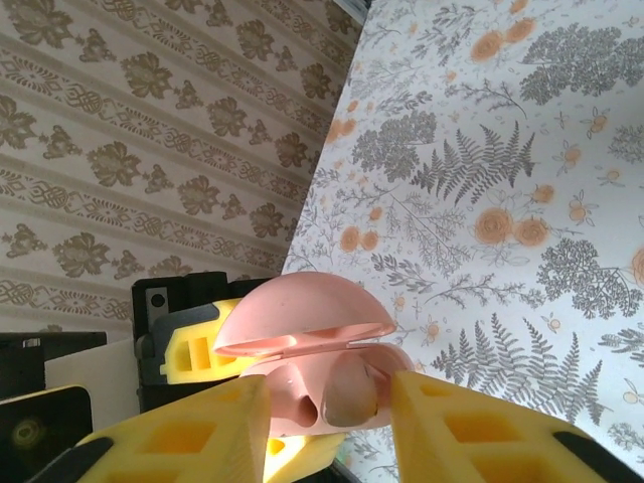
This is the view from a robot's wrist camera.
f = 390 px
Between point x=434, y=158 and the tiny earbud located at x=353, y=390, the lens is nearest to the tiny earbud located at x=353, y=390.
Depth comparison of point x=396, y=68 and point x=575, y=351: the farther is point x=396, y=68.
The camera is separated from point x=464, y=400 by 7.4 centimeters.
